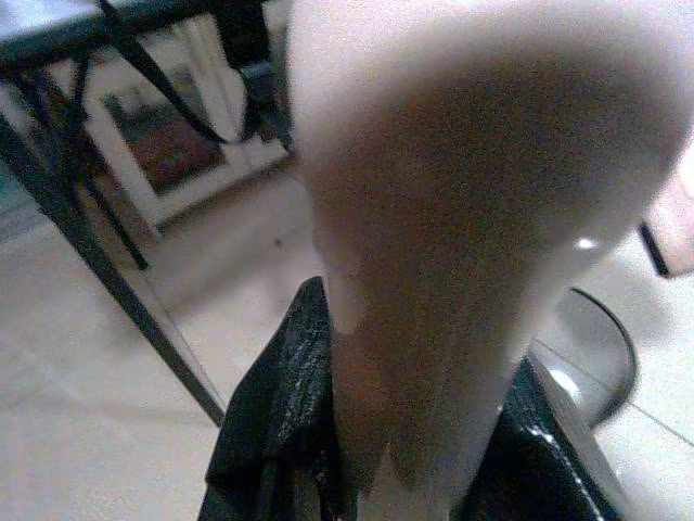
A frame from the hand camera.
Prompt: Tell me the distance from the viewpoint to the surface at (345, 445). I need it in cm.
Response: 6.2 cm from the camera.

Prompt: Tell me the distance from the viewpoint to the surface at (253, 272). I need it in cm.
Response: 96.9 cm from the camera.

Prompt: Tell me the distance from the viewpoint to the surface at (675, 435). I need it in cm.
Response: 64.7 cm from the camera.

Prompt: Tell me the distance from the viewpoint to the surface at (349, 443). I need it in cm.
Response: 6.2 cm from the camera.

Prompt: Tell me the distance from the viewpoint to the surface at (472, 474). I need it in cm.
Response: 6.1 cm from the camera.

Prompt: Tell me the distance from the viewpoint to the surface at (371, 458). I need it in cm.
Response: 6.0 cm from the camera.

